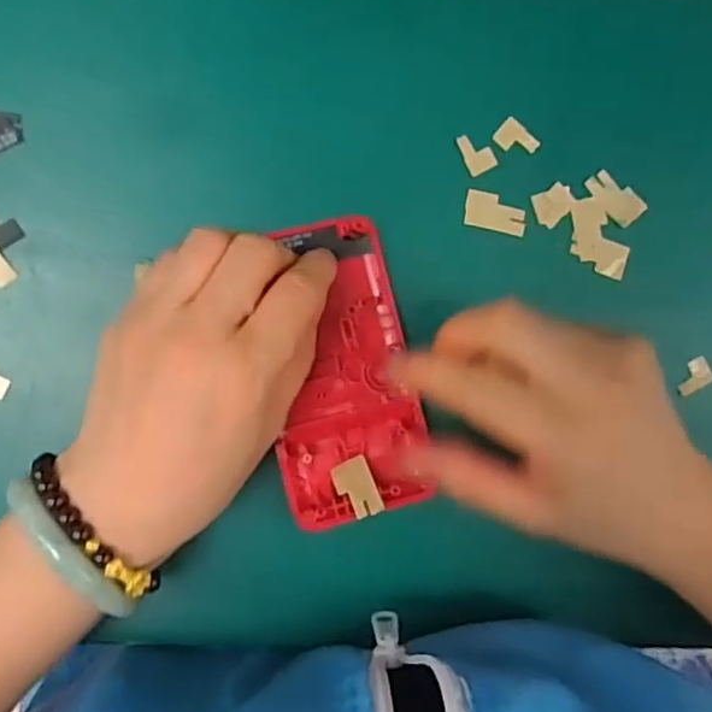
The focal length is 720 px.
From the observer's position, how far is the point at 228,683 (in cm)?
28.9

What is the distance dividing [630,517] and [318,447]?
0.411 ft

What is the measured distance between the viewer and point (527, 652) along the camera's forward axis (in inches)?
10.77

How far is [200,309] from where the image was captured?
0.24 metres

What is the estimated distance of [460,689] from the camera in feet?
0.70

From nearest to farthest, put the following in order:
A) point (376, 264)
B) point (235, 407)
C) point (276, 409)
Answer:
1. point (235, 407)
2. point (276, 409)
3. point (376, 264)

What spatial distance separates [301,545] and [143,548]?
0.08 m

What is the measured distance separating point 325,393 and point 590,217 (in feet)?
0.47

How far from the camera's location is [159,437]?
0.24 meters

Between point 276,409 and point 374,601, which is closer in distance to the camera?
point 276,409

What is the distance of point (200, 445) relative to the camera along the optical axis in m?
0.24

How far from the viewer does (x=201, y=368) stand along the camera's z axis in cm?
23.7

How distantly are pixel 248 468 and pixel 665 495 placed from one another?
0.513 ft

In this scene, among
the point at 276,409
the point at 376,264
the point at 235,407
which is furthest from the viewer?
the point at 376,264

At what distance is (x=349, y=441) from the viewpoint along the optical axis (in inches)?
12.02

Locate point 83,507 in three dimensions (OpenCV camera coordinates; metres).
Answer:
(-0.093, 0.051, 0.255)

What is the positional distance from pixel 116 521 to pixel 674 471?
205mm

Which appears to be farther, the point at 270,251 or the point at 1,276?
the point at 1,276

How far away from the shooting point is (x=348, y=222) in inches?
11.87

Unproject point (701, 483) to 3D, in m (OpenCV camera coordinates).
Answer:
(0.134, 0.049, 0.275)

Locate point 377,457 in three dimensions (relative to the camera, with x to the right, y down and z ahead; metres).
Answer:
(0.009, 0.042, 0.306)

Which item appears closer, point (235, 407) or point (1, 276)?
point (235, 407)

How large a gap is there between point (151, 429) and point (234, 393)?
3.0 cm
